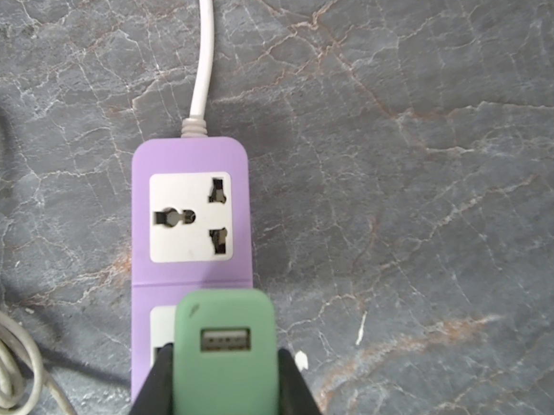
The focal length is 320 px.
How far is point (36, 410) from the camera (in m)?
0.15
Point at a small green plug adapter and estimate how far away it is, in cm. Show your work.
Location: (224, 363)
Opposite edges: (172, 377), (278, 377)
Apparent size = 278 - 172 = 106 px
Physical size: about 2.6 cm
Distance = focal length * physical size / apparent size = 320 * 2.6 / 106 = 7.8 cm
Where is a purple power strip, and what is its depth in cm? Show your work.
Location: (160, 282)
Opposite edges: (131, 268), (252, 268)
Apparent size = 252 - 131 = 121 px
Physical size: about 4.7 cm
Distance = focal length * physical size / apparent size = 320 * 4.7 / 121 = 12.4 cm
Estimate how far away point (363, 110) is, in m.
0.17
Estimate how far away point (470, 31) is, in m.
0.18
